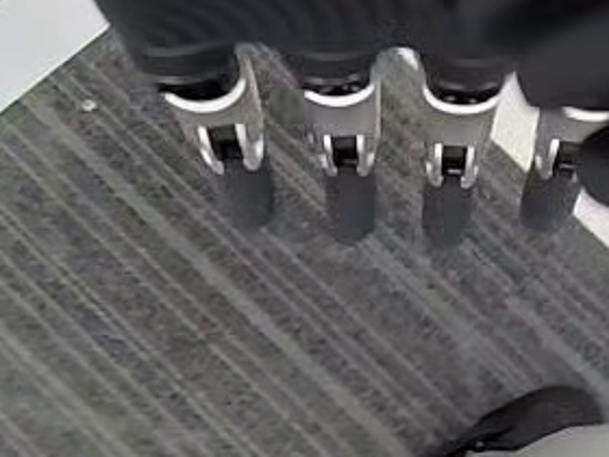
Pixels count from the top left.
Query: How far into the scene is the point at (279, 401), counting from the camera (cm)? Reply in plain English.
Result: Looking through the camera, the point at (279, 401) is about 58.7 cm away.
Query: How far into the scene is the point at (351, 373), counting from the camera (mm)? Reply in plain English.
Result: The point at (351, 373) is at a depth of 587 mm.
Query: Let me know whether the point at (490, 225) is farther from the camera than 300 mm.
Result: yep
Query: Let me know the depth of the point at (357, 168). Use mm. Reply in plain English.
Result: Along the camera's viewing axis, the point at (357, 168) is 175 mm out.
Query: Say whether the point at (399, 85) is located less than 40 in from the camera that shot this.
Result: yep
